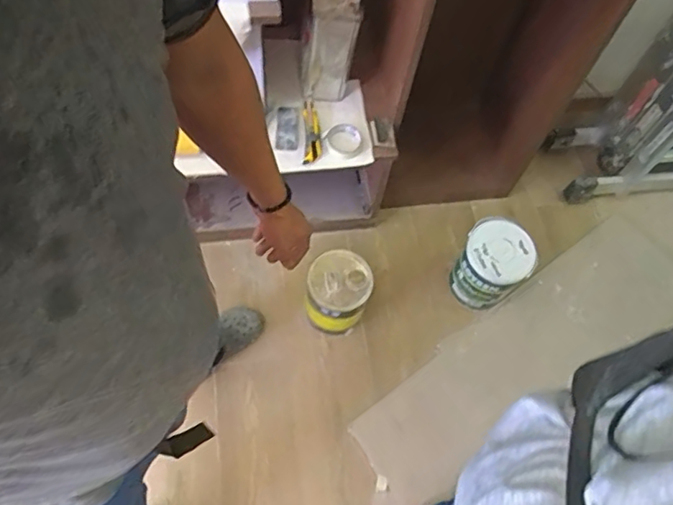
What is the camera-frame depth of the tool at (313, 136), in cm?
135.0
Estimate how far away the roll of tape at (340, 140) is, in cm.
133.2
